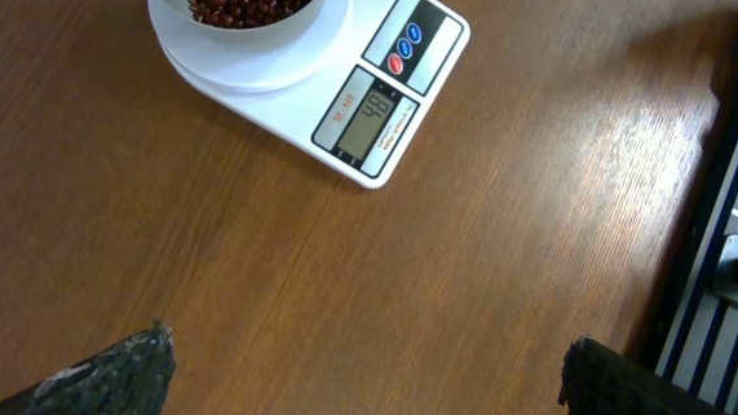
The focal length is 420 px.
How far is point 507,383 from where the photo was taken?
30.0cm

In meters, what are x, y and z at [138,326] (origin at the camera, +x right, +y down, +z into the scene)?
(-0.163, 0.084, 0.297)

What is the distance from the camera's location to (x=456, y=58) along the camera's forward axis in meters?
0.322

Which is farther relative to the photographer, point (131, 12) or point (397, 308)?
point (131, 12)

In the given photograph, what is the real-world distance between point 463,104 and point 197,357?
273 mm

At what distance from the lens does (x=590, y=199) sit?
1.059 feet

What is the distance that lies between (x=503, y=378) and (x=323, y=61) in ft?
0.859

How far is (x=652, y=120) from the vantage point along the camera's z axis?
1.098 ft

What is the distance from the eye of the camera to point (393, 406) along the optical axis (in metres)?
0.295

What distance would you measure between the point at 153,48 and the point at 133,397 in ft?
1.050

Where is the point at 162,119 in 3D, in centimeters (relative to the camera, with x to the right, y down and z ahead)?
(-15.7, -6.7, 32.0)

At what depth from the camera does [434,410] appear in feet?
0.969

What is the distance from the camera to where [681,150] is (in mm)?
332

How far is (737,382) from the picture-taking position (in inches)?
11.37

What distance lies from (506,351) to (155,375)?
26.9 centimetres

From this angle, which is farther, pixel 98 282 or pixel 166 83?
pixel 166 83

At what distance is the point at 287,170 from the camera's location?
0.317m

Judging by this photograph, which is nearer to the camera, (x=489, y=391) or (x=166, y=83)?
(x=489, y=391)

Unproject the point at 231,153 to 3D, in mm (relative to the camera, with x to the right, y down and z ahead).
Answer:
(-103, -41, 318)

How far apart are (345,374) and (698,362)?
0.253 meters

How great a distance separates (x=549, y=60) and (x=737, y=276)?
0.210 metres
